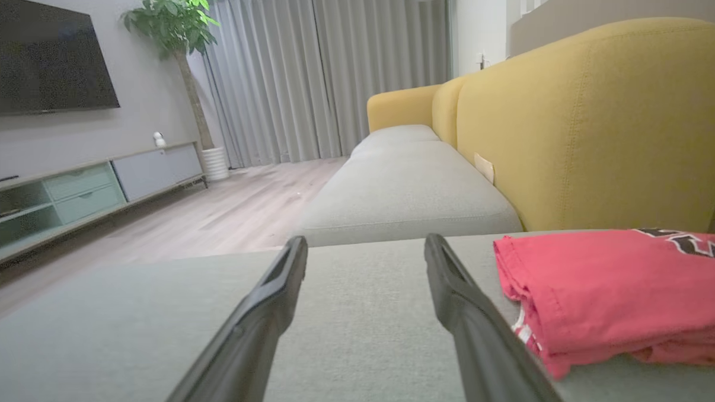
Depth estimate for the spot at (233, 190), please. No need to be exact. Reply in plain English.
Looking through the camera, the spot at (233, 190) is about 286 cm away.

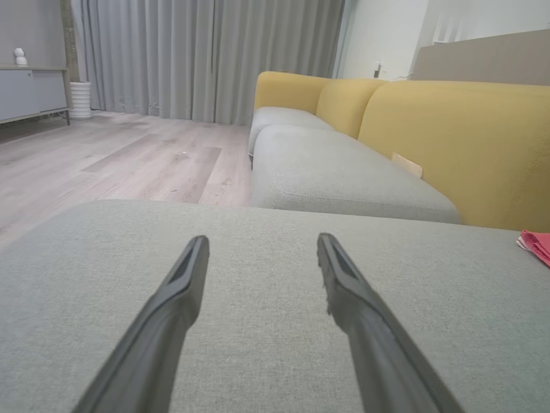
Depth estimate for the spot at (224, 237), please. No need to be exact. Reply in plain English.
Looking through the camera, the spot at (224, 237) is about 39 cm away.

